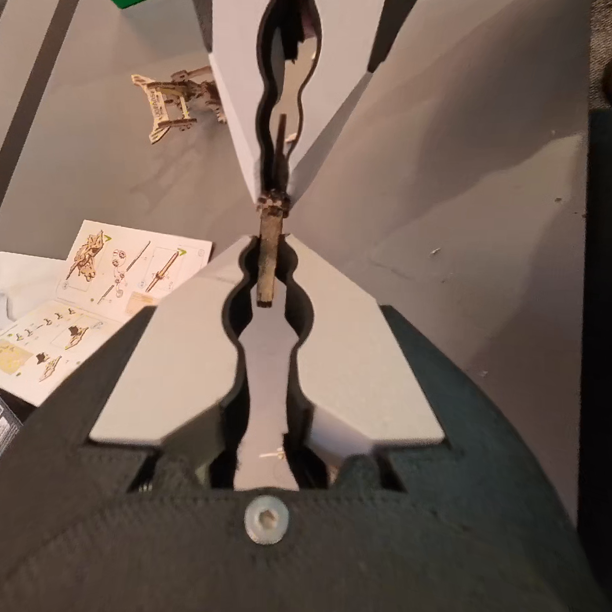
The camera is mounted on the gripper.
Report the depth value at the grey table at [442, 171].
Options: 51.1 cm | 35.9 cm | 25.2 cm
25.2 cm

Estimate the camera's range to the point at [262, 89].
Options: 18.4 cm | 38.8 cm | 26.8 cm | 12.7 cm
12.7 cm

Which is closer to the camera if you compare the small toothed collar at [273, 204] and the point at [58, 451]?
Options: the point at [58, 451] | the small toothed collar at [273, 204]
the point at [58, 451]

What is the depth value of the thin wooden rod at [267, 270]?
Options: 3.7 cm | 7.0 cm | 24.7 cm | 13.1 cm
13.1 cm

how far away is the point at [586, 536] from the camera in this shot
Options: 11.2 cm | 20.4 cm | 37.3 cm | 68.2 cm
20.4 cm

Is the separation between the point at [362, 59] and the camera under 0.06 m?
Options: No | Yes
No

